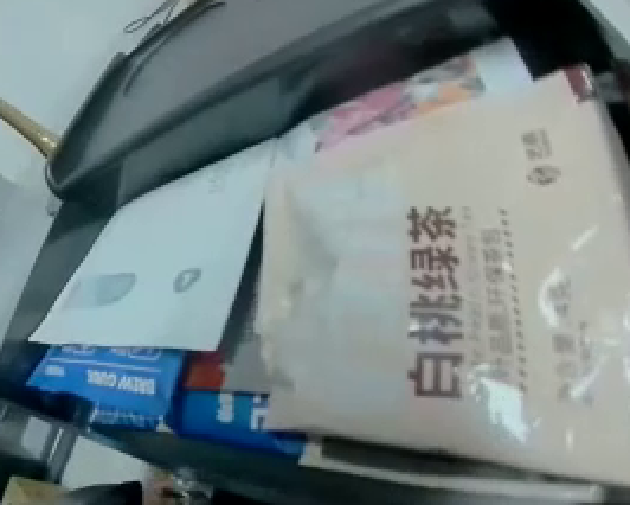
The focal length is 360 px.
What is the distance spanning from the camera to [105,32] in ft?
2.99

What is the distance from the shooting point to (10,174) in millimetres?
643

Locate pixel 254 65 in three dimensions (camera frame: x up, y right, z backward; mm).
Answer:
(65, -17, -119)

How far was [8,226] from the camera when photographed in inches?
19.09

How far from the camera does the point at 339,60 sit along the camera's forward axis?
0.368ft

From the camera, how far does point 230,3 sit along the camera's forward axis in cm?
17.9

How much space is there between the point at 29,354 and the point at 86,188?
94 millimetres

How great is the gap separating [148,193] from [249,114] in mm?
67

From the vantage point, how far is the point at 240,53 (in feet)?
0.45

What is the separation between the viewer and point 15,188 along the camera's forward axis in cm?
62.5

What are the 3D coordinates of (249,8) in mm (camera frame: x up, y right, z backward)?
(118, -23, -160)

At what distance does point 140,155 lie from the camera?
0.15 m

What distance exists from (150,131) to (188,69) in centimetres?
4.1

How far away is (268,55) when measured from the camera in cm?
11.9

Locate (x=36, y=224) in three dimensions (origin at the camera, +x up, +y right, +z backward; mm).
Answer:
(53, -362, -381)

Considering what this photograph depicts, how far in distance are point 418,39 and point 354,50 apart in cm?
1.9
